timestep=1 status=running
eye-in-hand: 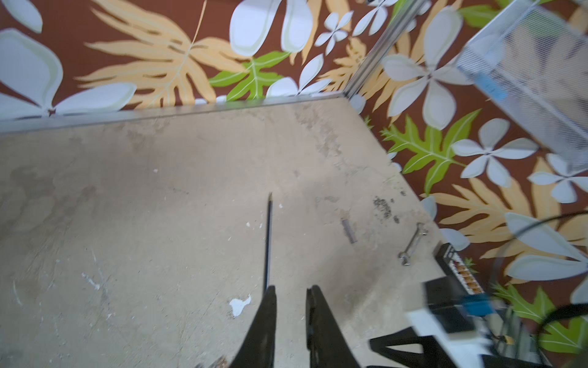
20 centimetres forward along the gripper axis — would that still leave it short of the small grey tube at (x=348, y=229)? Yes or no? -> yes
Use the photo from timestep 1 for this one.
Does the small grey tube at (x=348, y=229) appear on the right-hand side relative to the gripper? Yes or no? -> yes
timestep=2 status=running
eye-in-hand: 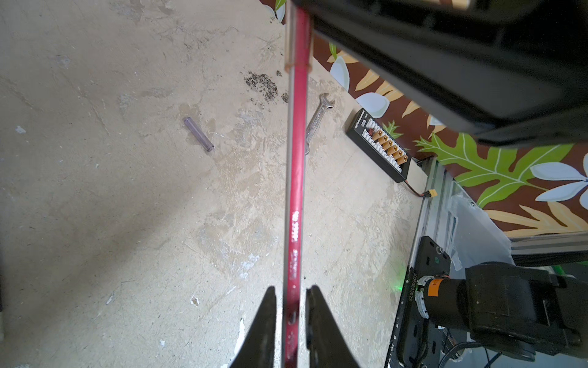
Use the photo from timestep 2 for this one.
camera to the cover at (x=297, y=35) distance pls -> roughly 6.9 centimetres
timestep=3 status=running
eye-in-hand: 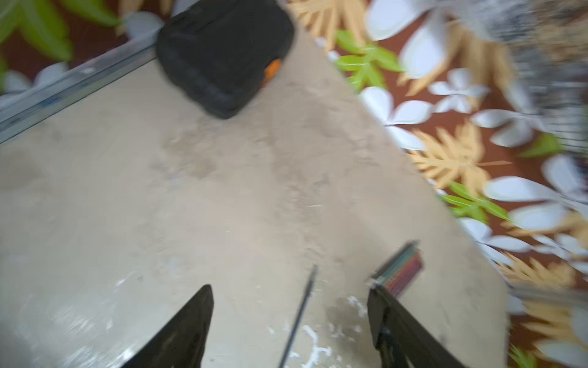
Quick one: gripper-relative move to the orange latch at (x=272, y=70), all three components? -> 3.6 centimetres to the left, then 8.8 centimetres up, then 35.8 centimetres forward
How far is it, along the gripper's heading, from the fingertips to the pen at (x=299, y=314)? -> roughly 15.7 centimetres
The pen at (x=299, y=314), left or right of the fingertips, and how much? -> 1.2 centimetres to the right
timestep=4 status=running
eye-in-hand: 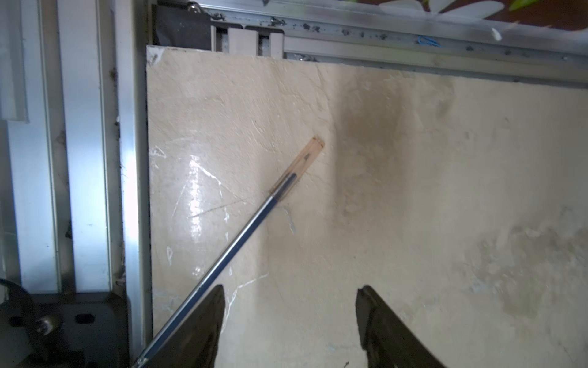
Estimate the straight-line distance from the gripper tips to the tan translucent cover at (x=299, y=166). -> roughly 7.7 centimetres
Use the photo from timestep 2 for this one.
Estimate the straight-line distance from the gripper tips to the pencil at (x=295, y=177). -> roughly 5.9 centimetres
